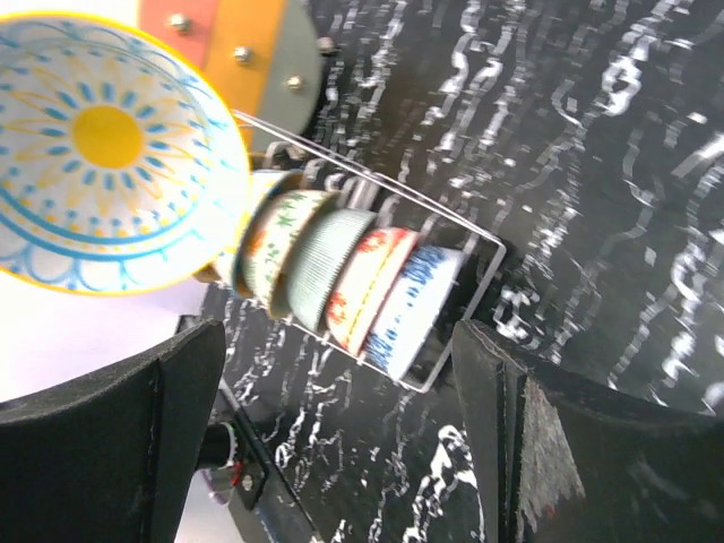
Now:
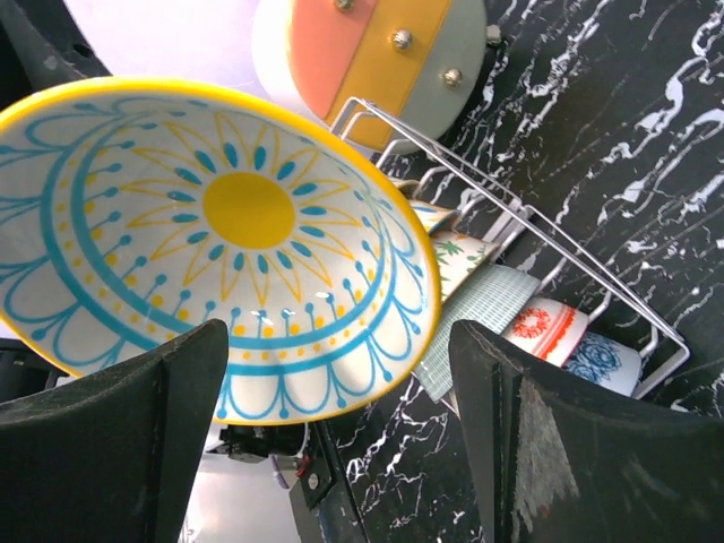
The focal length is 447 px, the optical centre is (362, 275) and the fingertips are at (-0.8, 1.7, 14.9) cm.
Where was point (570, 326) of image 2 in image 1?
[403, 238]
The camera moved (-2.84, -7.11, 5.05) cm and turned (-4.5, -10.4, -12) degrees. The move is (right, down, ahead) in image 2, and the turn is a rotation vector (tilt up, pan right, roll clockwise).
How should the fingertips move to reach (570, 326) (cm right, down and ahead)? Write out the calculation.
Match in image 1: (403, 238)
Lens distortion: small
Without the rotation = (403, 238) rotated by (4.5, 10.4, 12) degrees = (498, 219)
Shift in y = 219 − 326 = -107 px
Pixels from centre = 219 − 275 = -56 px
Depth = (focal length × move down − pixels from centre × move ahead) / shift = (447 × (-7.11) − (-56) × 5.05) / (-107) = (-3178.17 − (-282.8)) / (-107) = -2895.37 / (-107) = 27.1 cm
Right of the camera = (x − centre x) × depth / focal length = (570 − 362) × 27.1 / 447 = 12.6 cm
Down from the camera = (y − centre y) × depth / focal length = (326 − 275) × 27.1 / 447 = 3.1 cm
Offset = (right, down, depth) − fingertips = (12.6, 3.1, 27.1) − (-0.8, 1.7, 14.9) = (13.4, 1.4, 12.2) cm
Between the fingers? no
